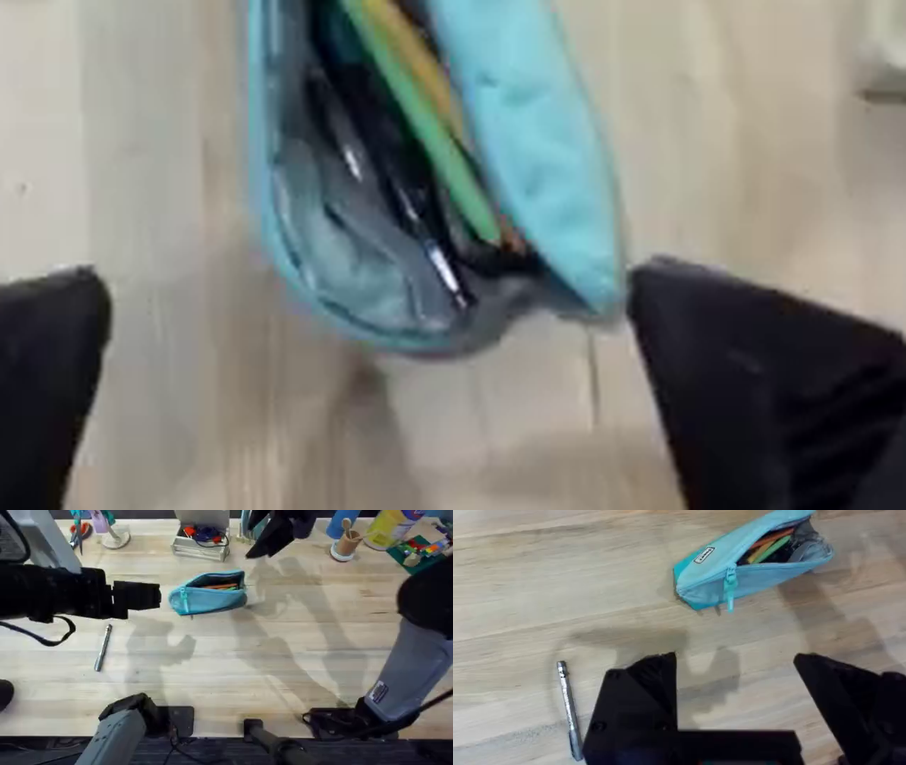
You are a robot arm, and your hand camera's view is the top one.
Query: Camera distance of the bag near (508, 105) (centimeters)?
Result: Roughly 33 centimeters.
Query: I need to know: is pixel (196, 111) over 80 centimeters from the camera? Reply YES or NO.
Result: NO
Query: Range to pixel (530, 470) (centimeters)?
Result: I'd estimate 41 centimeters.
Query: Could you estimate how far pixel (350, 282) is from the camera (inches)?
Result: 14 inches.
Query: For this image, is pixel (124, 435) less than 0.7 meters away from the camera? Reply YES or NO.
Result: YES
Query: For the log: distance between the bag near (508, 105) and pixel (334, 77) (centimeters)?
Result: 8 centimeters or so.
